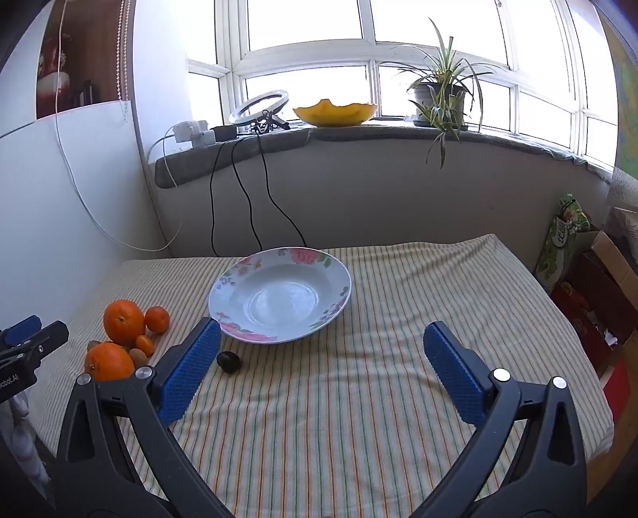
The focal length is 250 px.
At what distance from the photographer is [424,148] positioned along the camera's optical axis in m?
0.456

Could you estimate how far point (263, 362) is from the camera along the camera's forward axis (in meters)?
0.234

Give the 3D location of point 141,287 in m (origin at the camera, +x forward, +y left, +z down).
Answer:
(0.357, 0.326, 0.064)

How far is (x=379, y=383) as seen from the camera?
7.76 inches

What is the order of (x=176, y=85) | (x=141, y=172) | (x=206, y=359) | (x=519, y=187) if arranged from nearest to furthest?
(x=206, y=359) < (x=519, y=187) < (x=141, y=172) < (x=176, y=85)

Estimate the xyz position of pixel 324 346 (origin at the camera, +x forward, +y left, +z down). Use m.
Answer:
(0.245, -0.004, 0.099)

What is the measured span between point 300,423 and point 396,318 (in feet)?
0.524

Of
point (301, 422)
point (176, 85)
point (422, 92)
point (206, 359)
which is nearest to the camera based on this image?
point (206, 359)

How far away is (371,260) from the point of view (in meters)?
0.372

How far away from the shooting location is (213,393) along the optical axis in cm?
19.6

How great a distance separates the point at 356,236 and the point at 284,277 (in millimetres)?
279

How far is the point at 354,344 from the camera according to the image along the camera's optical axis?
24.3 centimetres

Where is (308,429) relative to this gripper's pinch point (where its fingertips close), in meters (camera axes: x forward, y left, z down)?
(0.035, 0.012, 0.111)

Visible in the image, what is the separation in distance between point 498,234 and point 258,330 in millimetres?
640

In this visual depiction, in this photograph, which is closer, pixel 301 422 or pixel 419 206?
pixel 301 422

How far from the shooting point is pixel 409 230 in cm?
55.7

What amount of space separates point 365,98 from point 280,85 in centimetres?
43.9

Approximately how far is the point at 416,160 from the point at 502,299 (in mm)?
337

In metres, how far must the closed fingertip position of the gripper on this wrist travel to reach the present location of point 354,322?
0.155

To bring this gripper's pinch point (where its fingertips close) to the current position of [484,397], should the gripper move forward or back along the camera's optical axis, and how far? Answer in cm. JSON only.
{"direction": "back", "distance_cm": 7.7}

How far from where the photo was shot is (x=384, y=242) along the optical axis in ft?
1.894

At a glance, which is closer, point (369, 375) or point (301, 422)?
point (301, 422)

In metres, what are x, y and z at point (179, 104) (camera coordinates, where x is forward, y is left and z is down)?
(0.605, 0.468, -0.487)

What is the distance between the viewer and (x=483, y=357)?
0.647 ft

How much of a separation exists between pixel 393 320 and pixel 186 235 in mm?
556

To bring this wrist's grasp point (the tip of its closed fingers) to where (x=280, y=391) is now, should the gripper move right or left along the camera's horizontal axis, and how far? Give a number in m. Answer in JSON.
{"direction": "left", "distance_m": 0.038}

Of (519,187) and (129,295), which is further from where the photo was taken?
(519,187)
